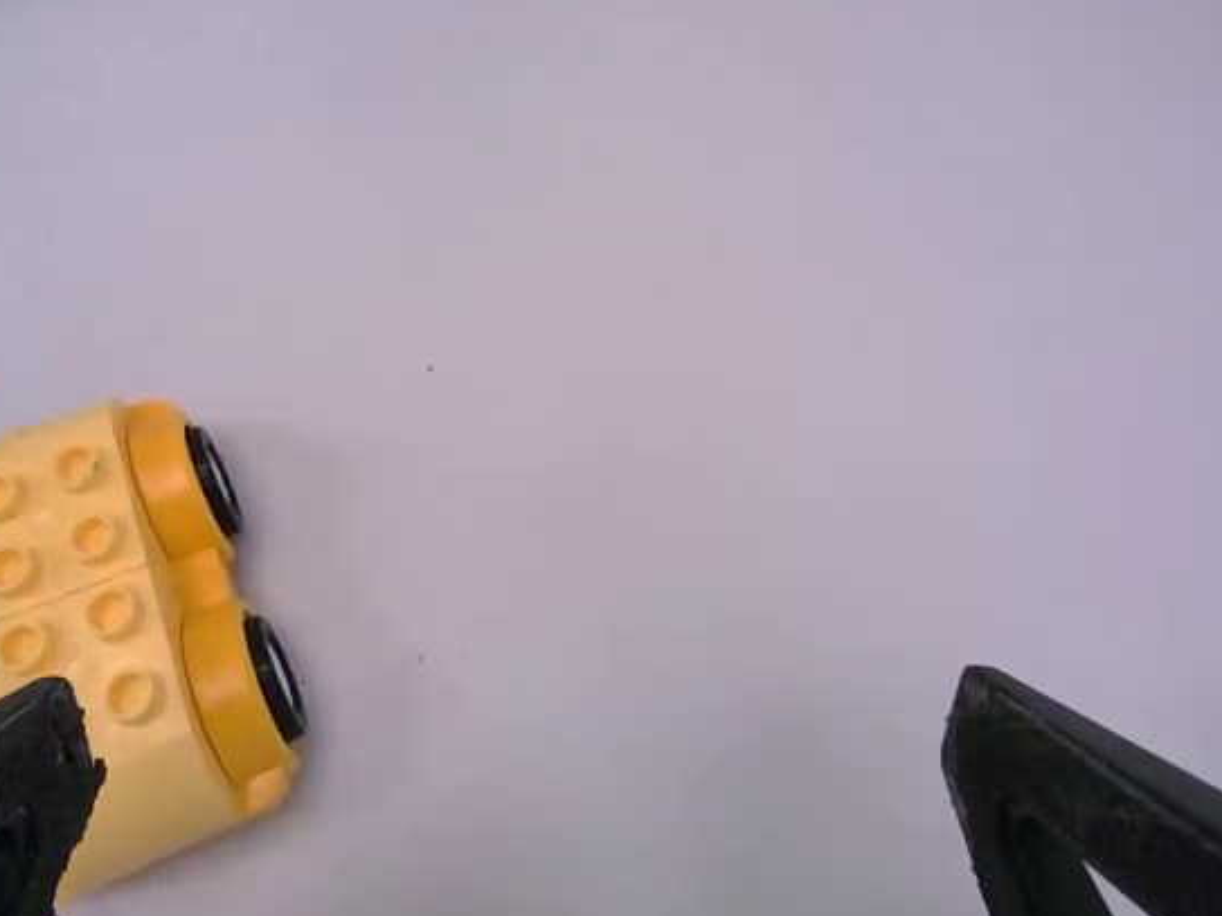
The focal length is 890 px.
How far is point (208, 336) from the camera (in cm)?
23.8
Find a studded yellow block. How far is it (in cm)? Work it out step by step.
Pixel: (75, 548)
Endpoints: (33, 429), (210, 833)
Apparent size = sqrt((210 - 33)^2 + (833 - 429)^2) = 441 px
True size ≈ 8.8 cm
Distance = focal length * true size / apparent size = 890 * 8.8 / 441 = 17.8 cm
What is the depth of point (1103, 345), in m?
0.242
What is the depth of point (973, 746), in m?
0.089
